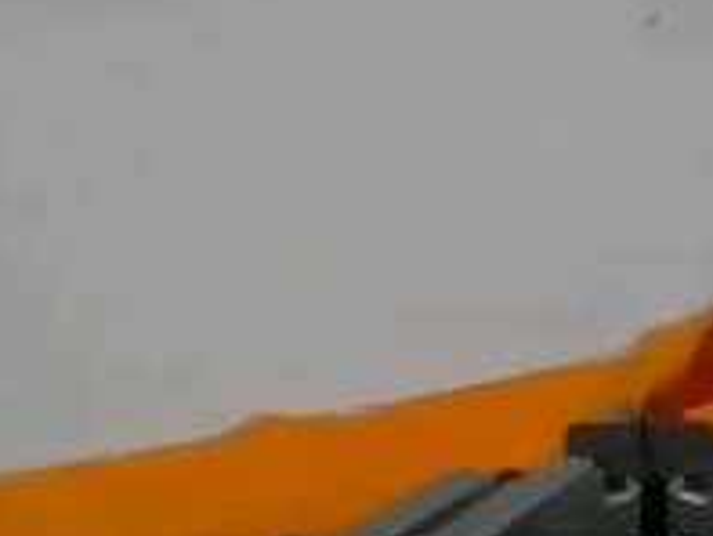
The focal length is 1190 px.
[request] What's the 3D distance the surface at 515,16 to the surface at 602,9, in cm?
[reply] Approx. 3.4 cm
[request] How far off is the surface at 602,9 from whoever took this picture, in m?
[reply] Approx. 0.449 m
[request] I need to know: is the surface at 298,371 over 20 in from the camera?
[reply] No
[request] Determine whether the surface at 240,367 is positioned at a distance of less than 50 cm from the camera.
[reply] Yes
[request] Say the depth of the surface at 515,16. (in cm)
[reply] Approx. 45.8 cm
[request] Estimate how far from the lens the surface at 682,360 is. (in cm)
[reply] Approx. 29.9 cm
